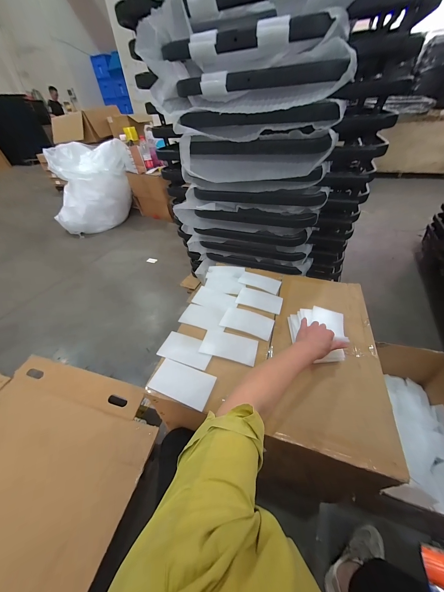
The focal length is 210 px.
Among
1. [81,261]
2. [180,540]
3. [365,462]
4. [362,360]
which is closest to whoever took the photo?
[180,540]

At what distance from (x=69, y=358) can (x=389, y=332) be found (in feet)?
7.06

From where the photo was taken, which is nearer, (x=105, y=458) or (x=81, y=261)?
(x=105, y=458)

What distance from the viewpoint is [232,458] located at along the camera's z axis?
8.51 inches

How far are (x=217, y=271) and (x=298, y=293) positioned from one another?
30.7 cm

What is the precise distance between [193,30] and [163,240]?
69.15 inches

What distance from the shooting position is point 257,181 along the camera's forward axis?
2.626 feet

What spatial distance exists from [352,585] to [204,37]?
150.7 centimetres

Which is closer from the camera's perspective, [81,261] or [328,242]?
[328,242]

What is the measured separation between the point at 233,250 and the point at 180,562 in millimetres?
1044

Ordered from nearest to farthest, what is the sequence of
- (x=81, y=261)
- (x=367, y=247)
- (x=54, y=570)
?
1. (x=54, y=570)
2. (x=367, y=247)
3. (x=81, y=261)

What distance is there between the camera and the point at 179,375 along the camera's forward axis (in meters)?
0.50

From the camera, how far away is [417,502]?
553mm

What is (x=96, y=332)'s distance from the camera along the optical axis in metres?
1.42

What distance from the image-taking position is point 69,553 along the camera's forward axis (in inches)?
25.87

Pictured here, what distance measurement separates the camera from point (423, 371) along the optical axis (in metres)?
0.91

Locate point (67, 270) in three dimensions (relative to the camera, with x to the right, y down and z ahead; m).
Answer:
(-1.426, -0.237, 1.944)

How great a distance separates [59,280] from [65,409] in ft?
4.32

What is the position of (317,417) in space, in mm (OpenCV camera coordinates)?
(195, 249, 431)

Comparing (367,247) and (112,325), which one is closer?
(112,325)

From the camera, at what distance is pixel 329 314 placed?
0.58m

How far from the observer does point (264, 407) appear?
0.31 metres

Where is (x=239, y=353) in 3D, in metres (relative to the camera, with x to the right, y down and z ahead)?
(0.044, 0.147, 0.538)
